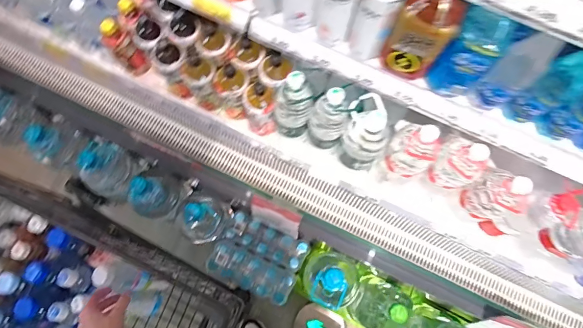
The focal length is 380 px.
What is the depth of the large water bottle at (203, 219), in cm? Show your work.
Endpoints: (196, 194), (196, 245)
Actual span: about 16.4 cm
Apparent span = 245 - 194 = 51 px
Depth = focal length * actual span / apparent span = 380 * 16.4 / 51 = 122.2 cm
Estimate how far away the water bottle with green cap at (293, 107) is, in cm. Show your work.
Endpoints: (302, 72), (283, 135)
Actual span: about 15.6 cm
Apparent span = sqrt((302 - 283)^2 + (135 - 72)^2) = 66 px
Depth = focal length * actual span / apparent span = 380 * 15.6 / 66 = 89.8 cm
